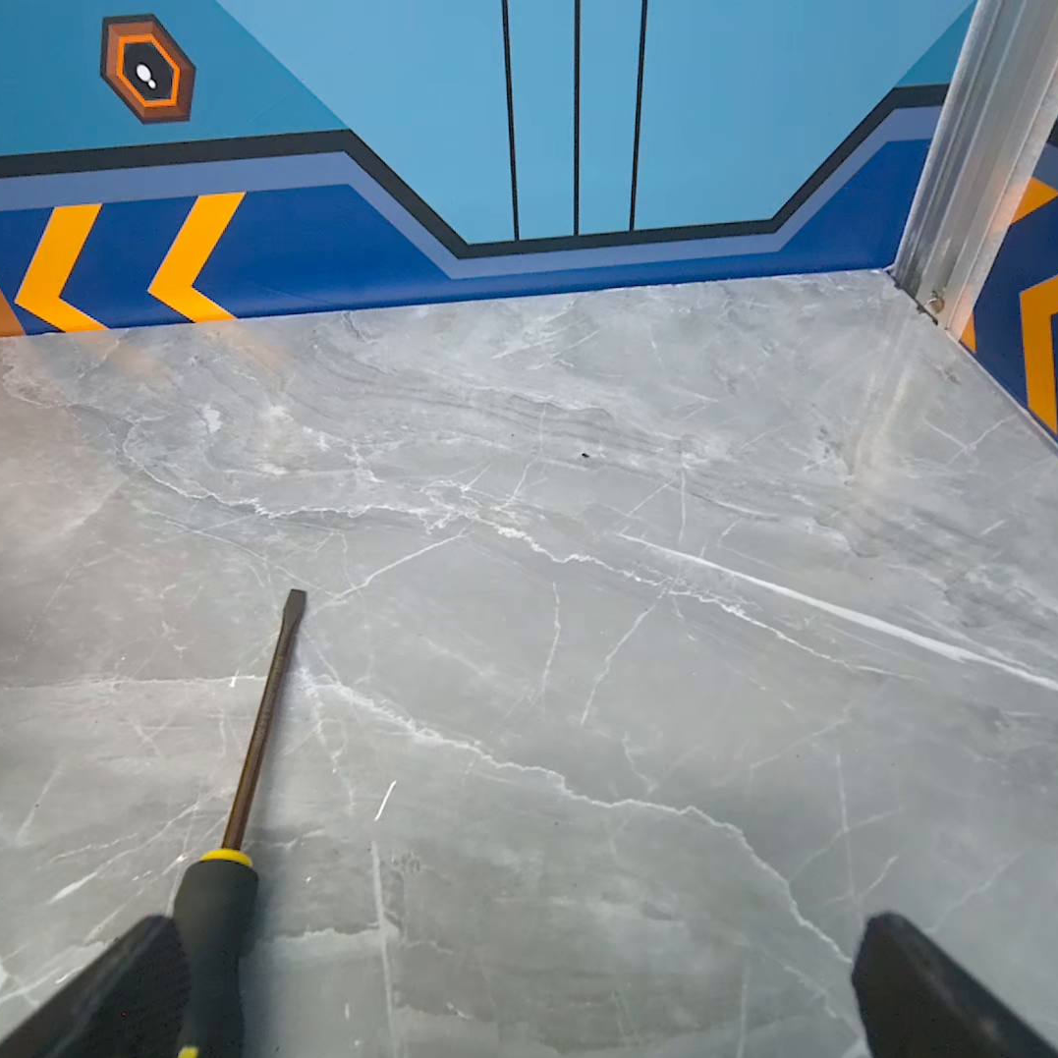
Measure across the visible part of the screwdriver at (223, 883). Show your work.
True span ~ 1.8 cm
Opposite edges: (182, 878), (257, 888)
Span in pixels = sqrt((257 - 182)**2 + (888 - 878)**2) = 76 px
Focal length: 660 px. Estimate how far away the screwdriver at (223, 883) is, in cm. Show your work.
Distance from the camera = focal length * true span / span in pixels = 660 * 1.8 / 76 = 15.6 cm
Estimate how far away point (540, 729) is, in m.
0.204
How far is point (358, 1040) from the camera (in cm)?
15.3
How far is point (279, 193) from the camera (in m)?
0.380
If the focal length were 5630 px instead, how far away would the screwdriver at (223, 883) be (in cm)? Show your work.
Distance from the camera = focal length * true span / span in pixels = 5630 * 1.8 / 76 = 133.3 cm
